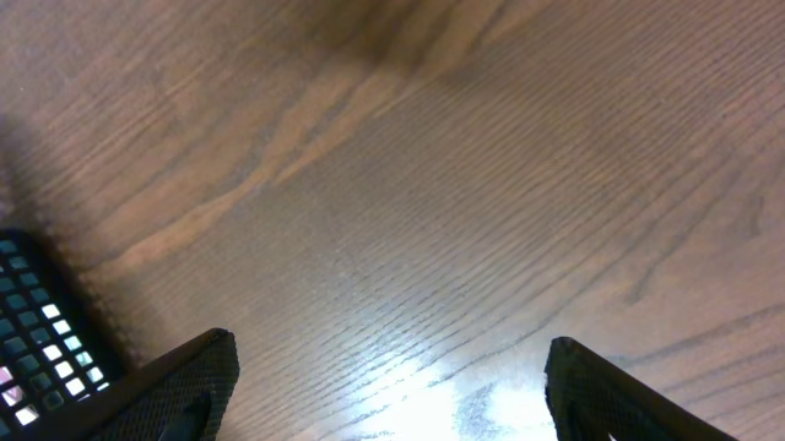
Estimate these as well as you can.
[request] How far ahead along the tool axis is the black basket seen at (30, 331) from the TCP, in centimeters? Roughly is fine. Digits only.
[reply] 11
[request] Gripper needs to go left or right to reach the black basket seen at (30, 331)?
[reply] left
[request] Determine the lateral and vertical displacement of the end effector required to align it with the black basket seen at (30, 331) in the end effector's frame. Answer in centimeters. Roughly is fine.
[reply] left 21, then down 8
